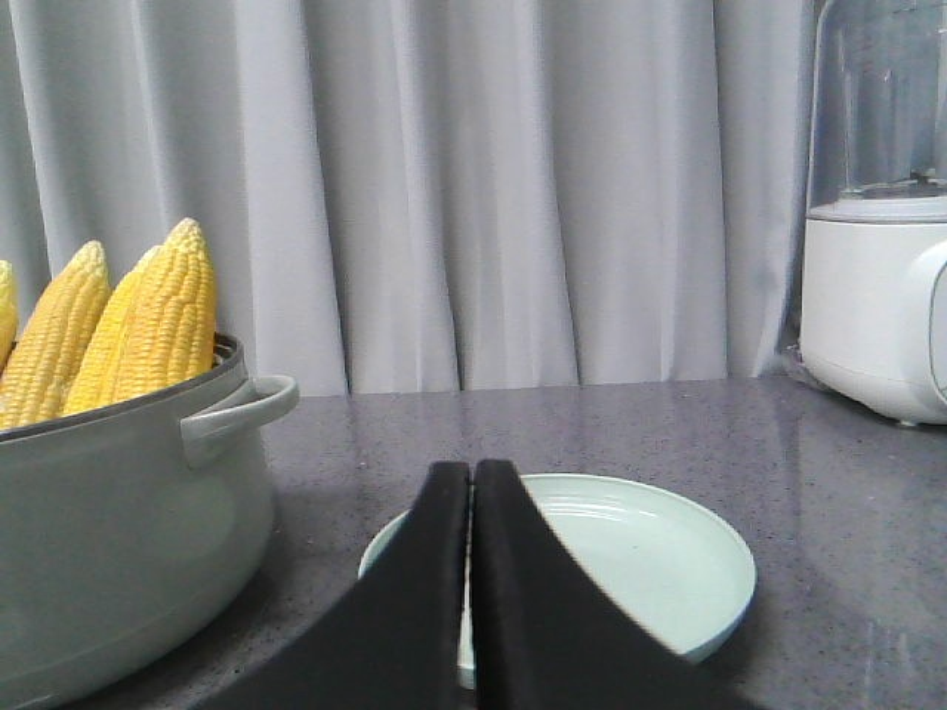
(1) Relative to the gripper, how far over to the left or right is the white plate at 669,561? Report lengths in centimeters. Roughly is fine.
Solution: right 11 centimetres
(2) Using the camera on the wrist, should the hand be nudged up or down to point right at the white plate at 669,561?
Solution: down
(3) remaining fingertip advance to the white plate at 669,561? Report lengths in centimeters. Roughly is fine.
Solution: 22 centimetres
